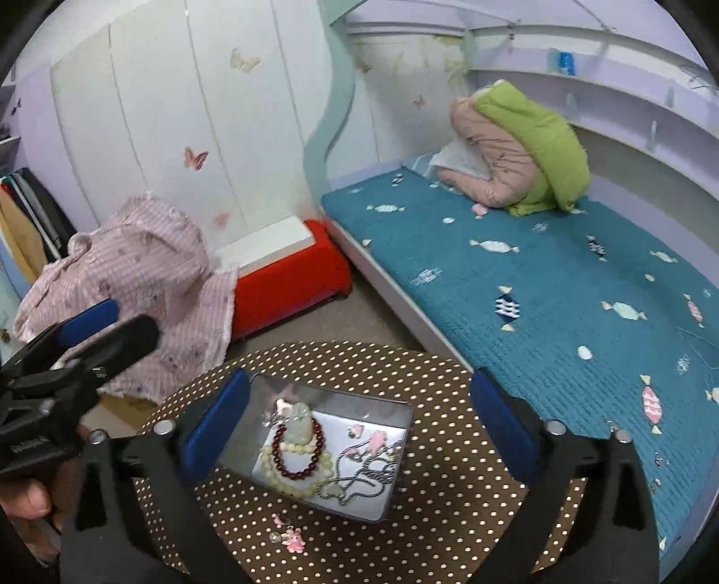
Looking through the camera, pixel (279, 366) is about 319 mm away.
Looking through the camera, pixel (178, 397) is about 301 mm away.
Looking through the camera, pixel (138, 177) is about 918 mm away.
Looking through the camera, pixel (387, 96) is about 1210 mm away.
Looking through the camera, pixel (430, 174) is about 1329 mm away.
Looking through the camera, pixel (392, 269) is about 889 mm away.
